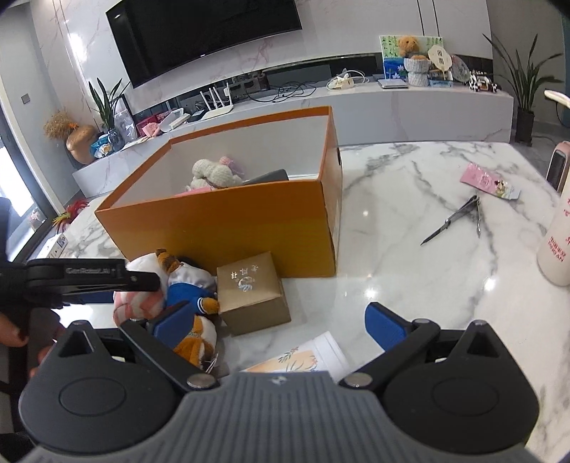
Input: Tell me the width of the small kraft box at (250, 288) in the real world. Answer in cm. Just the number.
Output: 5.8
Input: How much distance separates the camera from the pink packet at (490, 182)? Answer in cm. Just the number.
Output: 30.9
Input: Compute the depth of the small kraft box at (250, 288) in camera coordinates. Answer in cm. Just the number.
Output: 23.5
